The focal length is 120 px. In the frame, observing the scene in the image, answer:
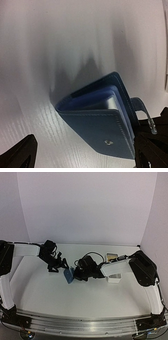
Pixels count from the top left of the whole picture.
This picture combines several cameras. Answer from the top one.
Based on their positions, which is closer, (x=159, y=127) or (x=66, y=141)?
(x=159, y=127)

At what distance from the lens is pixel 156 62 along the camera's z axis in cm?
24.0

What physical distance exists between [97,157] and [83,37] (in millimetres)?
206

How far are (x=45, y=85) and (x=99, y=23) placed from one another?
104 mm

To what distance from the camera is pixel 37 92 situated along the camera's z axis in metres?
0.120

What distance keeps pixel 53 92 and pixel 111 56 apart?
0.093m

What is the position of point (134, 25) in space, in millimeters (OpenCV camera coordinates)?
(89, -102, 178)

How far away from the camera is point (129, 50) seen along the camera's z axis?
0.593ft

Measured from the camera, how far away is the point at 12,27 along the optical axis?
0.305ft

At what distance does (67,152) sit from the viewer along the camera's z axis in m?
0.157

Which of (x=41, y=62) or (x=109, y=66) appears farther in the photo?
(x=109, y=66)

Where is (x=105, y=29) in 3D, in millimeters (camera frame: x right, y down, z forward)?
(30, -74, 149)

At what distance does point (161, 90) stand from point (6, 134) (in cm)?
35.0

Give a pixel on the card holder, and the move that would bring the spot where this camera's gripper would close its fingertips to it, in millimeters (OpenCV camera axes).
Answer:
(98, 130), offset (15, -3, 24)

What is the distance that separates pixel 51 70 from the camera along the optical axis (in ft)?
0.408

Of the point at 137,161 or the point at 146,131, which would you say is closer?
the point at 137,161

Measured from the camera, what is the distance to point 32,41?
0.351ft

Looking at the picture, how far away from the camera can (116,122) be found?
100 mm

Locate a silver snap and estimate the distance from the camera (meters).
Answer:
(108, 141), 0.128 meters
